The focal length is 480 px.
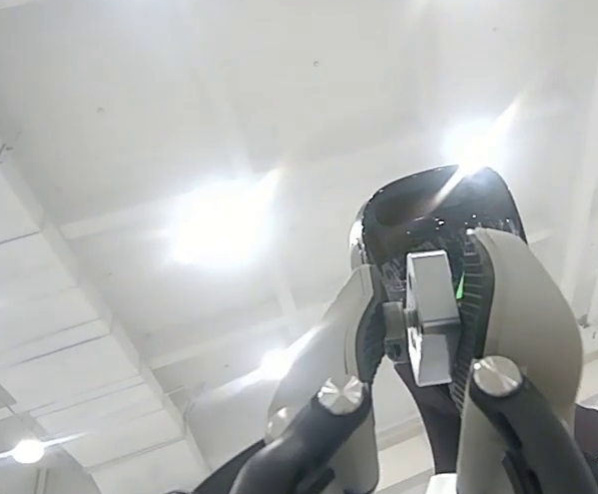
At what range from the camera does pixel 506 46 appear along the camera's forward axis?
2.853m

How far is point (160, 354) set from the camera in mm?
3772

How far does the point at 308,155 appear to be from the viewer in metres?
3.115

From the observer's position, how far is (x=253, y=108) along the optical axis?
115.74 inches

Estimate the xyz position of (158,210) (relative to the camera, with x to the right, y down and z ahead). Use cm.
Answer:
(-81.2, -22.7, 317.8)

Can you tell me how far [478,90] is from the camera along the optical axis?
117.64 inches

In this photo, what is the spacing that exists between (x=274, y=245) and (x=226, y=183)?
1.787 feet

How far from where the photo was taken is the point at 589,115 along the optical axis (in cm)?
299.0

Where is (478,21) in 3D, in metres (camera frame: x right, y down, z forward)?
(1.092, -1.371, 2.763)

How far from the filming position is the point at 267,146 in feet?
10.054

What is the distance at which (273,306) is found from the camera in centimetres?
364.6
